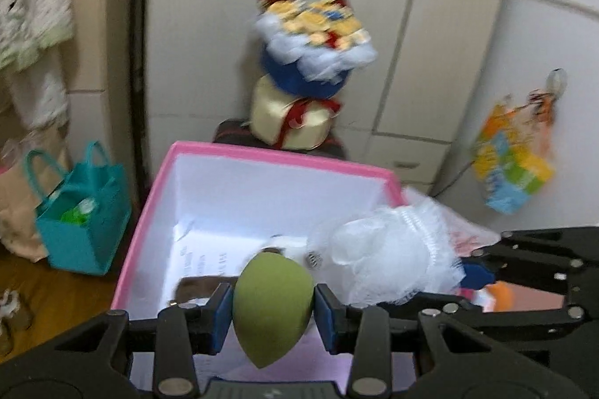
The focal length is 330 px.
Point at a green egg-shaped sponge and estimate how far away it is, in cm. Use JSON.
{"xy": [272, 303], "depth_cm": 13.9}
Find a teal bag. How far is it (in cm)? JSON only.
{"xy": [85, 247], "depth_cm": 73.9}
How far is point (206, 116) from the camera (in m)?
0.913
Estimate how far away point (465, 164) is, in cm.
102.6
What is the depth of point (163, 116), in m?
0.891
